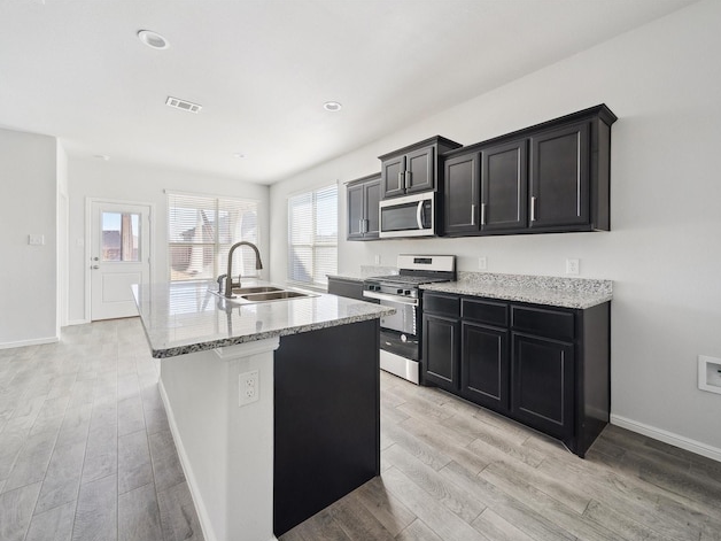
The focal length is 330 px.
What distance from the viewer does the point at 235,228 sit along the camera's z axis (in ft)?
22.9

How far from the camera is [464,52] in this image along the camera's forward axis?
2.49 meters

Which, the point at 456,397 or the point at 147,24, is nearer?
the point at 147,24

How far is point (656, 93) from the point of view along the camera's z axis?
7.23 feet

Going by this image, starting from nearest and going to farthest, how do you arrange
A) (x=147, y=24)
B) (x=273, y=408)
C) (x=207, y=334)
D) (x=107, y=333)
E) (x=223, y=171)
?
(x=207, y=334)
(x=273, y=408)
(x=147, y=24)
(x=107, y=333)
(x=223, y=171)

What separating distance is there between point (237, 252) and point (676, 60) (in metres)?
6.85

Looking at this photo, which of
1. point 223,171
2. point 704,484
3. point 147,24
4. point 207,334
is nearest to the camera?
point 207,334

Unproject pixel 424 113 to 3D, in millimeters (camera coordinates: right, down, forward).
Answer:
(685, -1692, 3556)

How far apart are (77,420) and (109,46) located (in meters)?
2.77

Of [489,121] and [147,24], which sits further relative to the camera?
[489,121]

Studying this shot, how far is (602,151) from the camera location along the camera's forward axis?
2.25 metres

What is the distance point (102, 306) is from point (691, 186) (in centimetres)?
754

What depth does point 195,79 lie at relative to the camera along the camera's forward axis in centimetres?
288

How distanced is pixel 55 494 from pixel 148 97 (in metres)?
3.24

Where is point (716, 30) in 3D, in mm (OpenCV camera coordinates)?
(2130, -1433, 1987)

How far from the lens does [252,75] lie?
9.20 ft

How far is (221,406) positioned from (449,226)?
2459mm

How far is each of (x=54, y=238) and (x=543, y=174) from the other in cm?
575

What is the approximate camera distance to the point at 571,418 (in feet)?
6.71

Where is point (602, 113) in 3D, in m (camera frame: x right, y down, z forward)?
(1.58, -1.03, 2.16)

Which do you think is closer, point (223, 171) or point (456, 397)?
point (456, 397)

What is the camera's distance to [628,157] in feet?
7.57

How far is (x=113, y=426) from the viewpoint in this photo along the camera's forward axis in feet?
7.67
